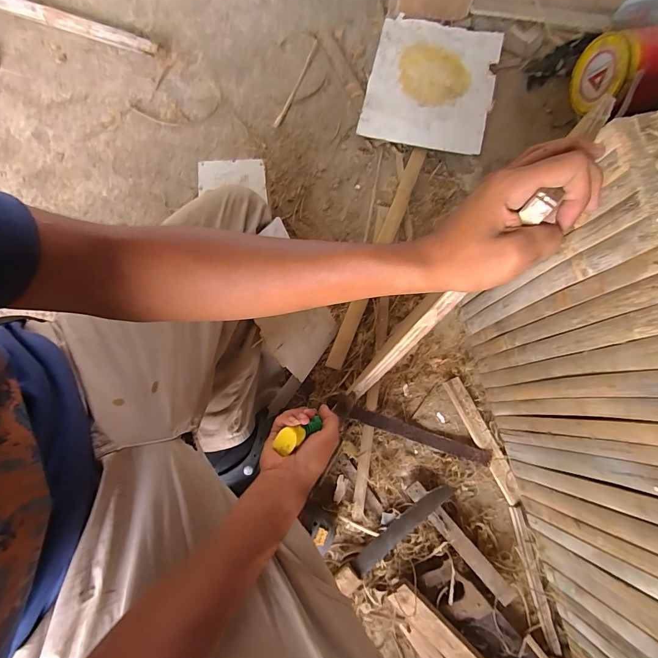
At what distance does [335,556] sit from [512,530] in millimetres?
333

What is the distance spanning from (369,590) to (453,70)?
3.772 ft

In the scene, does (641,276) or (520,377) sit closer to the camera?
(641,276)

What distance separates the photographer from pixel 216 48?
0.87 m

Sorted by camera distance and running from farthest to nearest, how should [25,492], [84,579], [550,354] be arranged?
1. [550,354]
2. [84,579]
3. [25,492]

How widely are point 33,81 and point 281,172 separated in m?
0.63

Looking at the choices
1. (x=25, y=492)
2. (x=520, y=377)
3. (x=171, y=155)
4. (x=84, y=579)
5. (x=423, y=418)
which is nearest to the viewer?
(x=25, y=492)

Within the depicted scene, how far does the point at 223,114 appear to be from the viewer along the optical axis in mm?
826

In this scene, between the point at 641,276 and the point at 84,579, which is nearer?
the point at 84,579

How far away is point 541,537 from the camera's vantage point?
2.078ft

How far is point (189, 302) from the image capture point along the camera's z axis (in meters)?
0.28

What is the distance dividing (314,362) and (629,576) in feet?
1.78

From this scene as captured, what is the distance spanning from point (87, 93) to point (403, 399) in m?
1.00

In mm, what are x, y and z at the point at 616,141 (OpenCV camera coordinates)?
(294, -192, 367)

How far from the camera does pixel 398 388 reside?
74.0cm

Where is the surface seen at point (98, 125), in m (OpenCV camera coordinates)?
(-0.530, -0.466, 0.800)

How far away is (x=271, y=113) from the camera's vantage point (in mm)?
841

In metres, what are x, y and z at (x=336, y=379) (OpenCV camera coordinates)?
(0.015, 0.103, 0.719)

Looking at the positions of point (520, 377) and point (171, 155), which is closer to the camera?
point (520, 377)

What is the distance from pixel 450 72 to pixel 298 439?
0.94 m

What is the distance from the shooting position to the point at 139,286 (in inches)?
10.39

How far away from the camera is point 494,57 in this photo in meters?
0.86

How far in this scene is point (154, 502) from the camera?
1.193 feet
